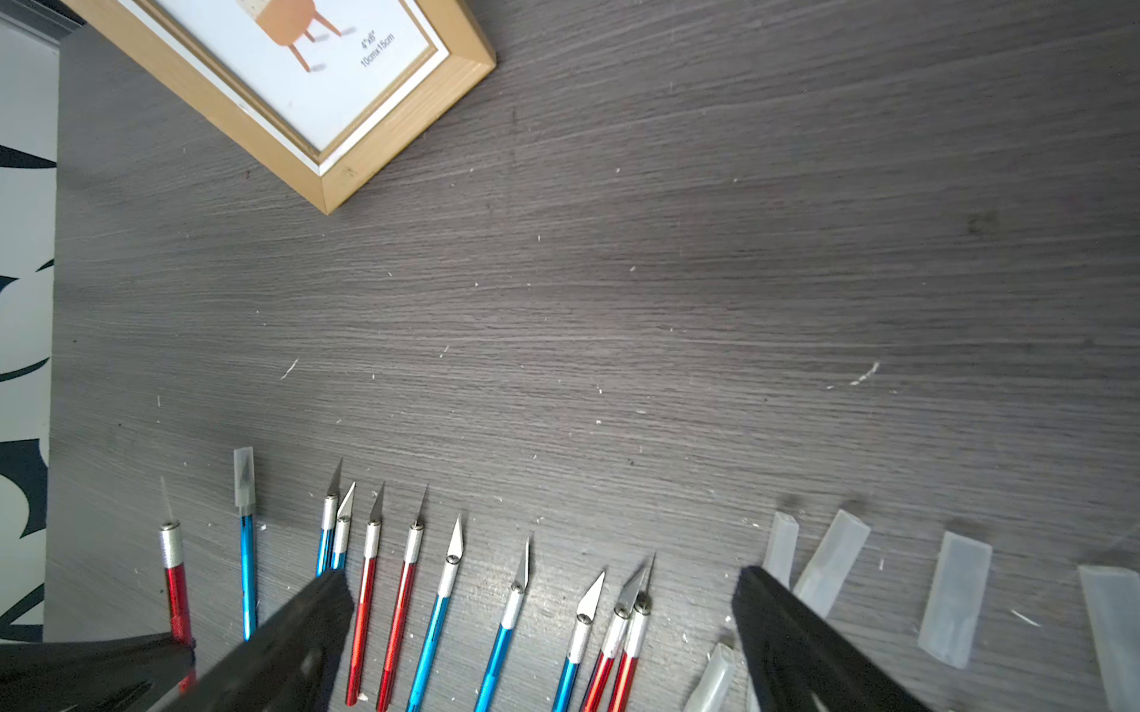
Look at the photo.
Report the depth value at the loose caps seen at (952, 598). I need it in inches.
5.6 in
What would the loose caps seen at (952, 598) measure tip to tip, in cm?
4.5 cm
